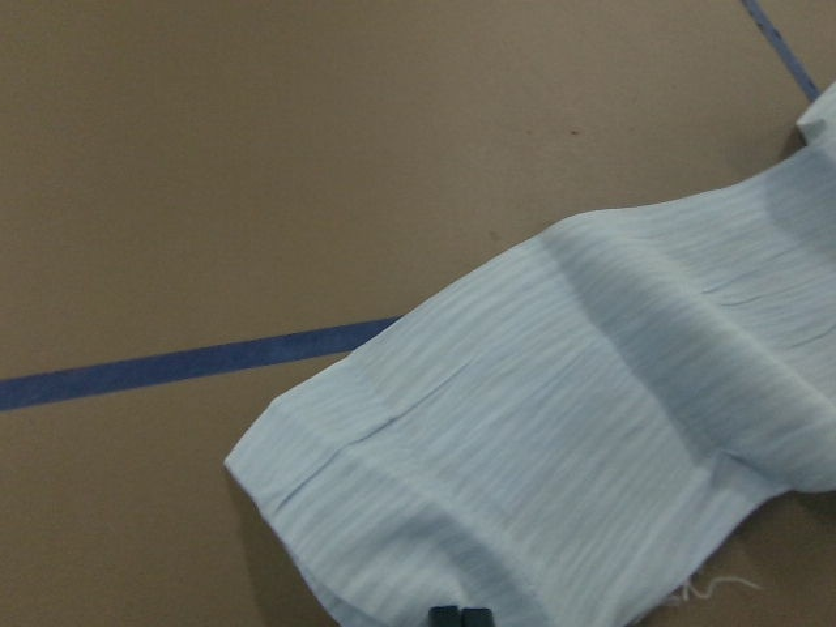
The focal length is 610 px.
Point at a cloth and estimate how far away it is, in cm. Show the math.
Pixel: (538, 451)
Endpoints: (513, 248), (710, 551)
Size in pixels = √((710 - 513)² + (551 - 248)²) = 361 px
Real size ≈ 11.9 cm
Depth = focal length × real size / size in pixels = 610 × 11.9 / 361 = 20.1 cm
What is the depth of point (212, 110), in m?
0.241
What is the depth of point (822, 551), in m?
0.195
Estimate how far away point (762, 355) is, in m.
0.201
